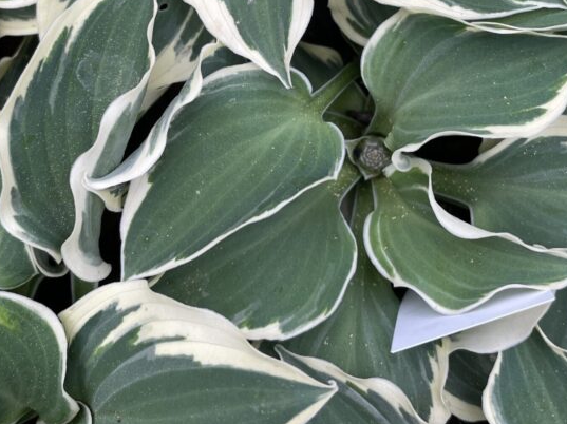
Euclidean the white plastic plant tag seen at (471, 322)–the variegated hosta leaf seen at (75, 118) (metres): 0.133
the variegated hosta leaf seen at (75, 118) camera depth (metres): 0.433
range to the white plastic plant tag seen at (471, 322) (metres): 0.420
